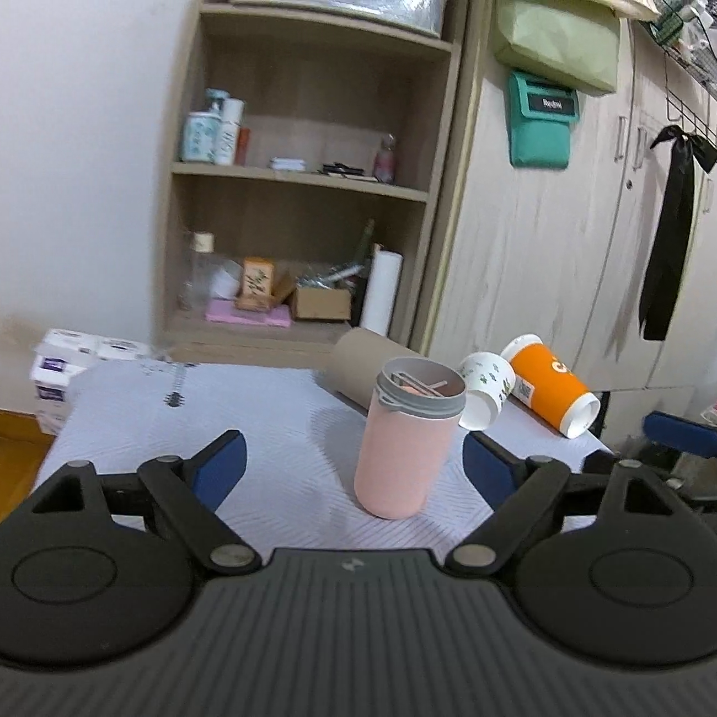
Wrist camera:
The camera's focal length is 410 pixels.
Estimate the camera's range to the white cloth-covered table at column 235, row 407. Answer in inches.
Approximately 15.5 inches
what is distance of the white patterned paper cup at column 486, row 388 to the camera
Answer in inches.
Approximately 16.4 inches
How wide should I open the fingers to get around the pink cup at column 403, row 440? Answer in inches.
Approximately 2.3 inches
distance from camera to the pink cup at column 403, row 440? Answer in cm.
Approximately 25.5 centimeters
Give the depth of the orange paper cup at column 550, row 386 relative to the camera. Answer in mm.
Approximately 457 millimeters
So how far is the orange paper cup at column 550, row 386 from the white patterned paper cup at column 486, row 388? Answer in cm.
Approximately 10.7 centimeters
